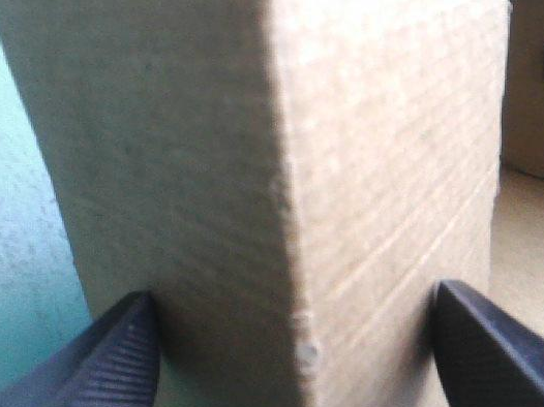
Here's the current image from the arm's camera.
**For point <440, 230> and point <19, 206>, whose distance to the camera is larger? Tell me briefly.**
It would be point <19, 206>.

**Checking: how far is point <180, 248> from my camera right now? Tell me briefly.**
Depth: 9.7 centimeters.

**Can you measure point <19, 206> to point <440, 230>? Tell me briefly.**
Just about 29.7 centimeters.

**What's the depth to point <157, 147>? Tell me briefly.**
8.9 centimeters, roughly.

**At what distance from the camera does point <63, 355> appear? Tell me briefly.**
9.0 centimeters.

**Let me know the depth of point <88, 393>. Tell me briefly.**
The camera is 8.4 centimeters from point <88, 393>.

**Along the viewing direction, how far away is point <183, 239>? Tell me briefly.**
About 9.4 centimeters from the camera.

